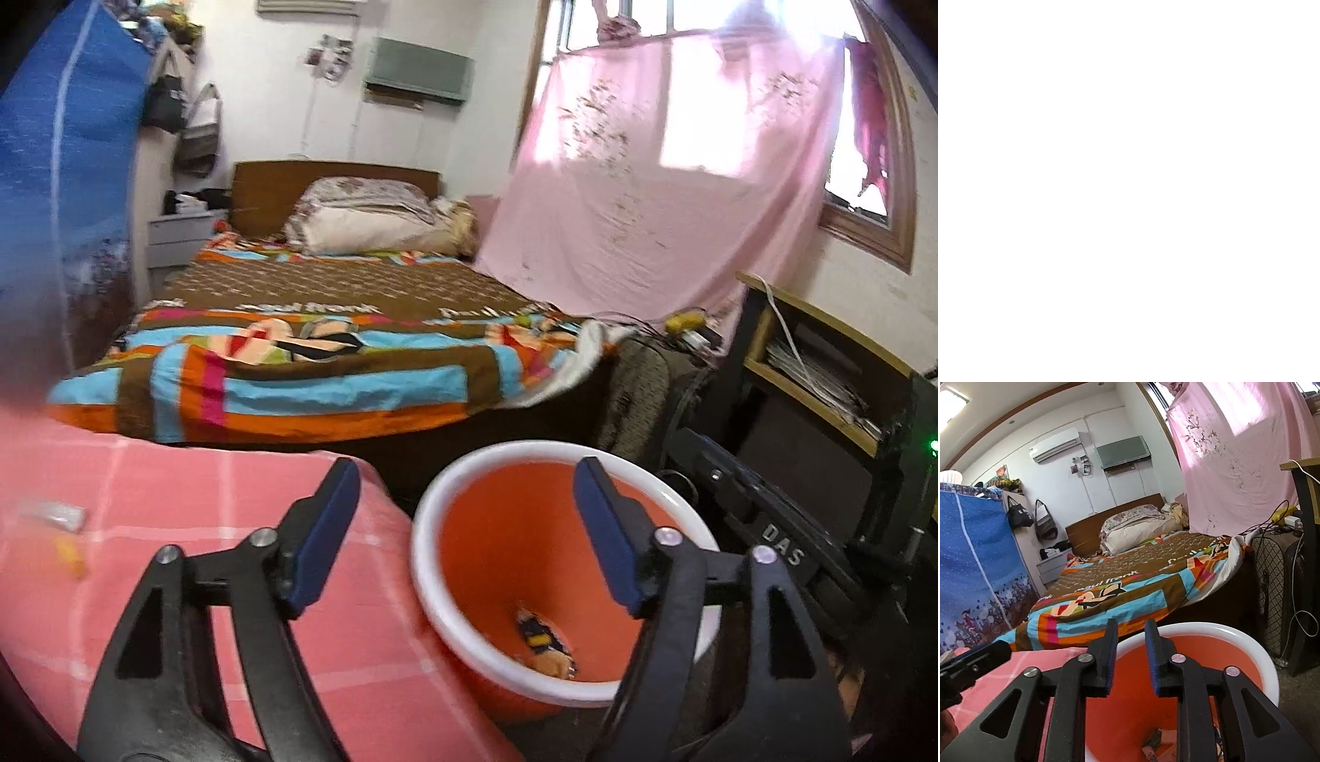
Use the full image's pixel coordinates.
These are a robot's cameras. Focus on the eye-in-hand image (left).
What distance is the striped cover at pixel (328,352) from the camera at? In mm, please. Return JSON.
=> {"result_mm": 590}
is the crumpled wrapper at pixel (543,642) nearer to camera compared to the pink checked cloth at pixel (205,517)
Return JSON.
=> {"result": false}
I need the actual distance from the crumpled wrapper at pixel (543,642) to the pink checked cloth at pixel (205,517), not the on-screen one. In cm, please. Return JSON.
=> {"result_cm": 45.8}
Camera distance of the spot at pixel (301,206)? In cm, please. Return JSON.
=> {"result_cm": 168.2}
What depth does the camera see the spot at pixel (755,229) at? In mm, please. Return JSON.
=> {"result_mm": 647}
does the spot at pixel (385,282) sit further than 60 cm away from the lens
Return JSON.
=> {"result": true}
